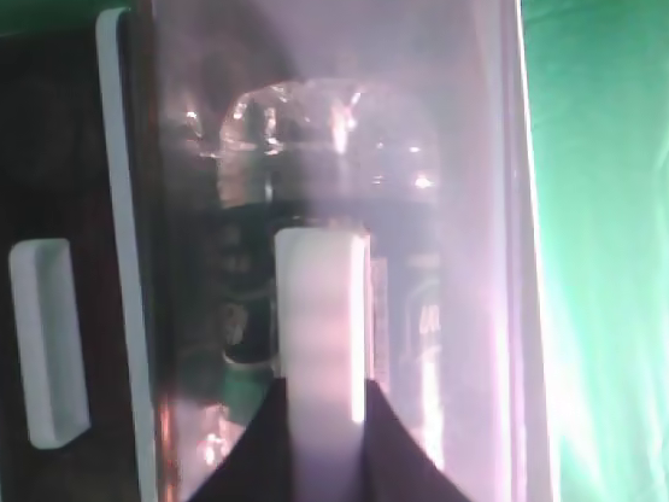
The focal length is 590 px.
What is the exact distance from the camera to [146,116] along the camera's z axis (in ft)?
0.97

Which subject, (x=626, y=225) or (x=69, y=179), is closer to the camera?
(x=69, y=179)

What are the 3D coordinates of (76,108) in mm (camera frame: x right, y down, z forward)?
(-138, -76, 315)

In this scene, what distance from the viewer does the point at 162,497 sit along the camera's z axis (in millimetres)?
309

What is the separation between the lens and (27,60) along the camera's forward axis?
1.051ft

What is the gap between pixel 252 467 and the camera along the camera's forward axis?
81mm

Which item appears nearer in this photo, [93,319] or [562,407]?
[93,319]

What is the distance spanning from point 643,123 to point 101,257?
40.6 centimetres

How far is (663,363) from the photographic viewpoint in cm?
47.8

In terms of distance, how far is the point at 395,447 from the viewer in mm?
88

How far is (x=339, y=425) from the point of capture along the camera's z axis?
97 millimetres

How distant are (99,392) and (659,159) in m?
0.43

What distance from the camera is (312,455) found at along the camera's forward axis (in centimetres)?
9.7

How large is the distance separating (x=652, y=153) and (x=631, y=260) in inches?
3.30

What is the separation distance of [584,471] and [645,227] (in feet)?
0.67

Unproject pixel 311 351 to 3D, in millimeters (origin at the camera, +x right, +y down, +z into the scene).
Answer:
(-4, 17, 99)

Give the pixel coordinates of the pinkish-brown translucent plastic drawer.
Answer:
[465,158]

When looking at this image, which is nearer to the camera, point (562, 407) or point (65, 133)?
point (65, 133)
